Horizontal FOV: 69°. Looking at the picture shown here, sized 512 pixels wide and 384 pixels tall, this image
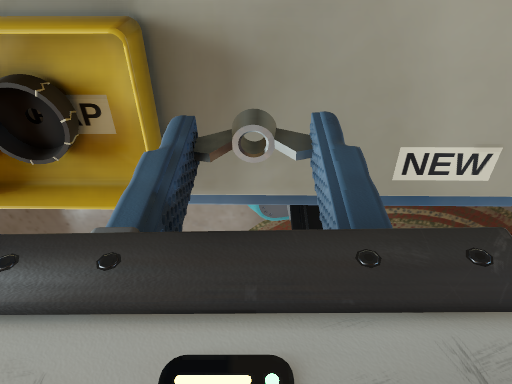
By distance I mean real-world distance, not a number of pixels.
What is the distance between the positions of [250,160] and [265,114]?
0.80 inches

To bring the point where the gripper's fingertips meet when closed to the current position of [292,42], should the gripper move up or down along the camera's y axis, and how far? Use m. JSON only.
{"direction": "up", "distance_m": 0.063}

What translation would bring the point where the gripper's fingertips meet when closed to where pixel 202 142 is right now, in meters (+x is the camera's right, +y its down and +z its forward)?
(-0.021, 0.005, -0.008)

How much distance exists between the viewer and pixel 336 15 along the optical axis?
21.0 centimetres

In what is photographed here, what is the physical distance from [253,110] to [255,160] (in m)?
0.021

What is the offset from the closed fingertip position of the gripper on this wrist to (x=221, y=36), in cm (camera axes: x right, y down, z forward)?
(-1.9, -6.6, 5.6)

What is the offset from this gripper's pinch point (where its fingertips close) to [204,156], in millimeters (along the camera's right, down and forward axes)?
(-20, 11, -14)

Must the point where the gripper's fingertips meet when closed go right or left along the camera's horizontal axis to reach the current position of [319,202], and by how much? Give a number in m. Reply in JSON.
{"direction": "right", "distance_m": 0.023}

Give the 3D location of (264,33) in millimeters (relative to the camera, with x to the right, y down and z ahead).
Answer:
(5, -92, 217)

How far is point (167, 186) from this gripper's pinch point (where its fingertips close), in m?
0.058

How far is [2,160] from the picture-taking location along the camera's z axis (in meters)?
0.269

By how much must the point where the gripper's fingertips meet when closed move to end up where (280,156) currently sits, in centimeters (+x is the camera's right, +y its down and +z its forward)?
(1.8, 0.0, 10.5)

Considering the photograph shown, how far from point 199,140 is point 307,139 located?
45 millimetres

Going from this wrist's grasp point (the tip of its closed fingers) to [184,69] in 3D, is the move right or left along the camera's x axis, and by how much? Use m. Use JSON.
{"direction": "left", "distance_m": 0.043}

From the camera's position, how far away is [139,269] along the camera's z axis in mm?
71

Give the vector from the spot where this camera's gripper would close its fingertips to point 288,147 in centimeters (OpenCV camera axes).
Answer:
(1.4, 0.7, -1.4)

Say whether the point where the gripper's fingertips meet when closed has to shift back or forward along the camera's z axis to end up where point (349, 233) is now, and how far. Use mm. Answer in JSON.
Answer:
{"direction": "back", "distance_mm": 85}

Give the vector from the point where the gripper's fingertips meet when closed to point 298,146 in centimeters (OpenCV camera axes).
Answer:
(1.8, 0.7, -1.3)

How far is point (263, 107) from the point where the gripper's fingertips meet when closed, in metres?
0.088

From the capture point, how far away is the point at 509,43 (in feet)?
0.712
